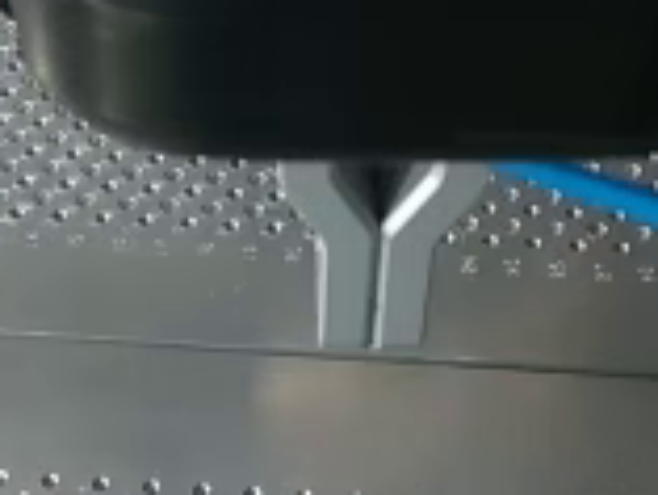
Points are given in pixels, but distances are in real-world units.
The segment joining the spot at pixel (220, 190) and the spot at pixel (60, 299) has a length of 9.5cm.
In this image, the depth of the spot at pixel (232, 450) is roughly 50.8cm.
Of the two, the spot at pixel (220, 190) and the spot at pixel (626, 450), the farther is the spot at pixel (220, 190).
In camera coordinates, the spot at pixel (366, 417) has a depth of 52.3cm.
